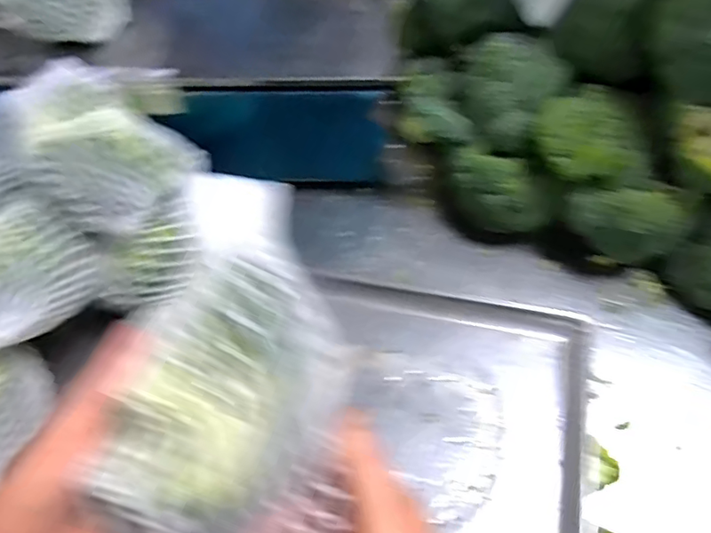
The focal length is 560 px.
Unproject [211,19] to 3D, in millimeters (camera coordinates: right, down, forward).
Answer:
(-156, -271, 626)

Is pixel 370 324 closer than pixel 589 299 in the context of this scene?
Yes

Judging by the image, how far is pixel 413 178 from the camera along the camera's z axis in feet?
2.274

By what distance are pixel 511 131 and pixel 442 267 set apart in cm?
17.0

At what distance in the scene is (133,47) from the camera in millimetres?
611

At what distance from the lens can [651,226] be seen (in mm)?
515

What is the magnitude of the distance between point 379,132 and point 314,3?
154mm

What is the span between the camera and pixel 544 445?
1.325 feet

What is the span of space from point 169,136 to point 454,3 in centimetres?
33.8

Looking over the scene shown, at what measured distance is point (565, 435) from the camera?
0.405m

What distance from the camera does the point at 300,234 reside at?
66.9 centimetres

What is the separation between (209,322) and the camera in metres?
0.249

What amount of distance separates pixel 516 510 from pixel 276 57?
1.624ft

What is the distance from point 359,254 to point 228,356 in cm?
40.9

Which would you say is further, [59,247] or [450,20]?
[450,20]

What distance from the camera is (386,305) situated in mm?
488

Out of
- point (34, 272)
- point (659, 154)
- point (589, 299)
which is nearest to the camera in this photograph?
point (34, 272)

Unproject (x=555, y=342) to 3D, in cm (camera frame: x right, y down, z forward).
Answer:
(16.6, 6.3, 44.9)

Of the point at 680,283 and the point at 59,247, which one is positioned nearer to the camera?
the point at 59,247

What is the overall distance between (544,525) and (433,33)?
56.8 cm

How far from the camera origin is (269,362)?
24.9 cm

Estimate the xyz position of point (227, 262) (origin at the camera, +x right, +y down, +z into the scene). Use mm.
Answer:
(-60, -2, 268)

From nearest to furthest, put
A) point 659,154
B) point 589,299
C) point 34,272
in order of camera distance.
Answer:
1. point 34,272
2. point 659,154
3. point 589,299
